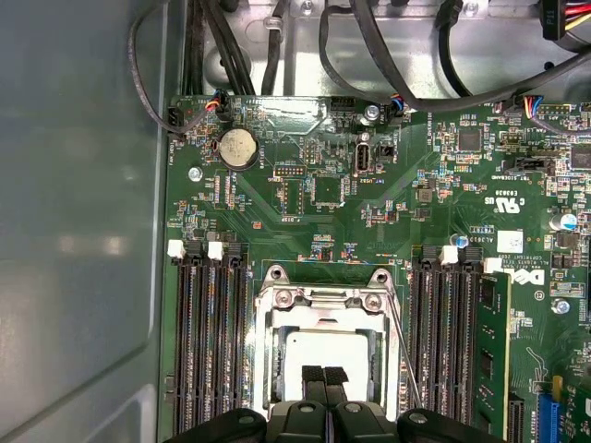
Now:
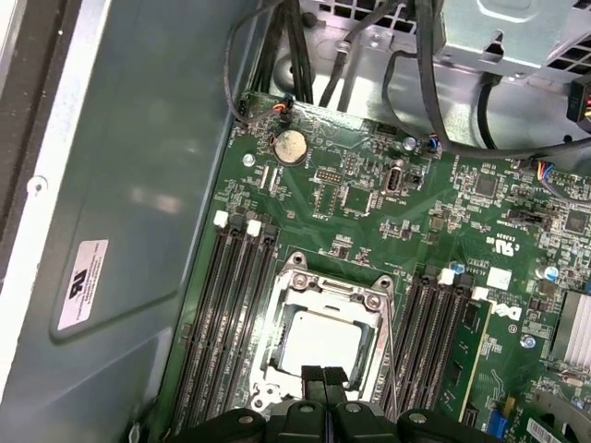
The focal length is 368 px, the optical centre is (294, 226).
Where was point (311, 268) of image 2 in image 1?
[294, 280]
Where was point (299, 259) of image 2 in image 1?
[278, 273]
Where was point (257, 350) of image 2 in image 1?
[254, 388]
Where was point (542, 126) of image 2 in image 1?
[517, 59]
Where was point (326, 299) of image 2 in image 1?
[318, 312]
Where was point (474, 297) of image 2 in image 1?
[487, 271]
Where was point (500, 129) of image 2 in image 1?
[470, 73]
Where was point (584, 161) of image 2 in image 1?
[575, 87]
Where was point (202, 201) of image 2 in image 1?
[153, 233]
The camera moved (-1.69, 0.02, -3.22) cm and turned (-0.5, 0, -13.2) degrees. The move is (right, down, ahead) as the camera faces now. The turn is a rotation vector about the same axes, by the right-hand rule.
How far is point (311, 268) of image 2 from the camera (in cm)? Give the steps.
Same point in image 1: (294, 280)
Lens distortion: small
Corrected for the turn = (294, 280) rotated by (0.5, 0, 13.2) degrees = (282, 275)
Parallax in x = 282 - 311 = -29 px
Pixels from centre = 282 - 294 = -12 px
Depth = (focal length · move right - pixels from centre · move ahead) / parallax = (368 · (-1.69) - (-12) · (-3.22)) / (-29) = (-621.92 - 38.64) / (-29) = -660.56 / (-29) = 22.8 cm
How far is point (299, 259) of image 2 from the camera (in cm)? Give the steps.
Same point in image 1: (278, 273)
Lens distortion: small
Corrected for the turn = (278, 273) rotated by (0.5, 0, 13.2) degrees = (268, 265)
Parallax in x = 268 - 299 = -31 px
Pixels from centre = 268 - 294 = -26 px
Depth = (focal length · move right - pixels from centre · move ahead) / parallax = (368 · (-1.69) - (-26) · (-3.22)) / (-31) = (-621.92 - 83.72) / (-31) = -705.64 / (-31) = 22.8 cm
